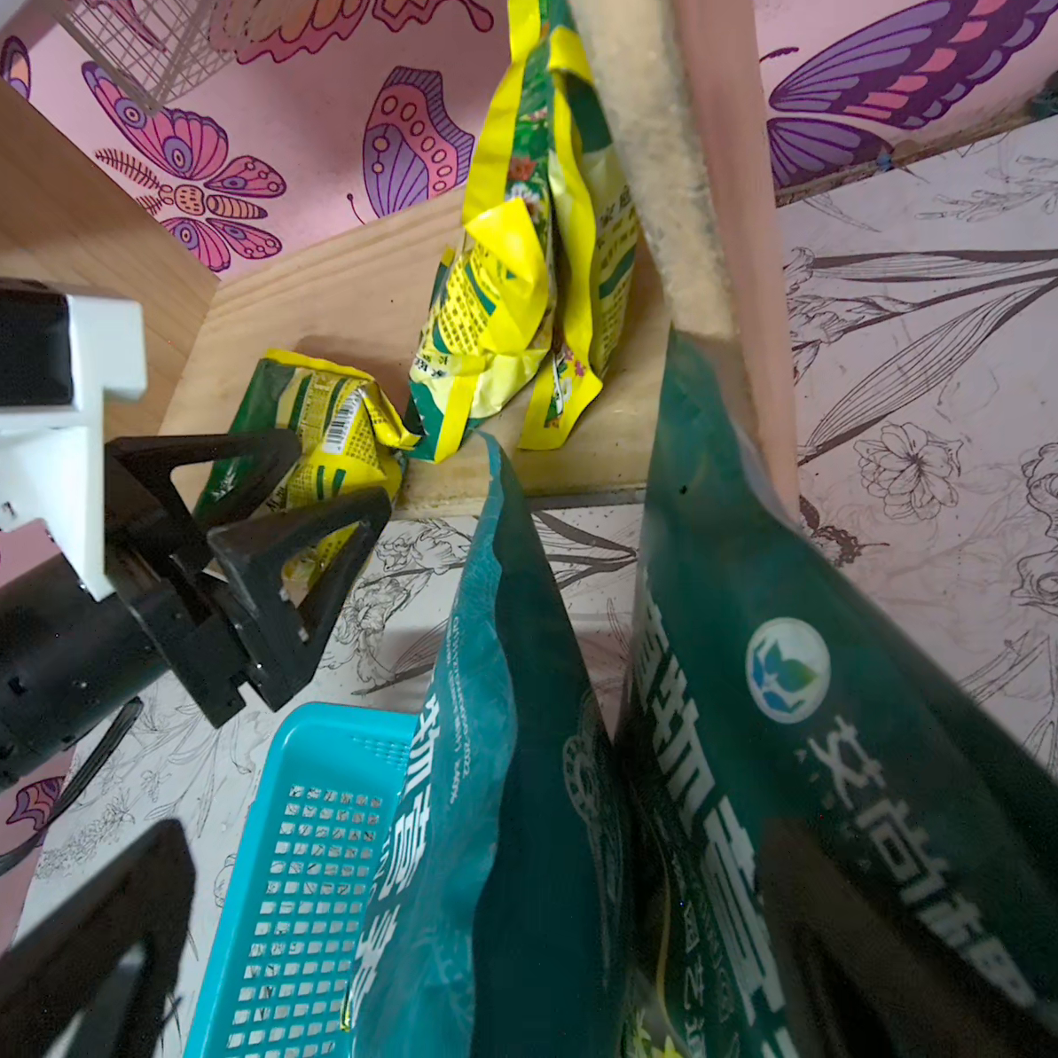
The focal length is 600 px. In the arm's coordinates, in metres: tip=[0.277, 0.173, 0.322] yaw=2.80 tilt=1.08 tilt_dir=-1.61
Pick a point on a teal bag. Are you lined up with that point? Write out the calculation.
Teal bag: at (497, 922)
Where the gripper would land, going straight down: (653, 874)
Offset right in the image ≈ -0.014 m
Offset up in the image ≈ -0.009 m
Image right, in the arm's axes = (cos(yaw), sin(yaw)) = (cos(2.80), sin(2.80)) = (-0.942, 0.335)
Image up, in the arm's axes = (-sin(yaw), cos(yaw)) = (-0.335, -0.942)
Move = offset right × image right + offset up × image up = -0.014 × (-0.942, 0.335) + (-0.009) × (-0.335, -0.942) = (0.016, 0.004) m
New position = tip + move = (0.277, 0.173) + (0.016, 0.004) = (0.293, 0.177) m
Distance to move = √(0.016² + 0.004²) = 0.016 m
Lined up (within 0.02 m)? 0.016 < 0.02, so yes
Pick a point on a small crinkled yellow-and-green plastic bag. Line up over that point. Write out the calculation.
Small crinkled yellow-and-green plastic bag: at (485, 342)
Where the gripper would land, going straight down: (653, 874)
Offset right in the image ≈ -0.014 m
Offset up in the image ≈ 0.136 m
Image right, in the arm's axes = (cos(yaw), sin(yaw)) = (cos(2.80), sin(2.80)) = (-0.942, 0.335)
Image up, in the arm's axes = (-sin(yaw), cos(yaw)) = (-0.335, -0.942)
Move = offset right × image right + offset up × image up = -0.014 × (-0.942, 0.335) + 0.136 × (-0.335, -0.942) = (-0.032, -0.133) m
New position = tip + move = (0.277, 0.173) + (-0.032, -0.133) = (0.245, 0.040) m
Distance to move = √((-0.032)² + (-0.133)²) = 0.137 m
Lined up before moving (within 0.02 m)? 0.137 ≥ 0.02, so no
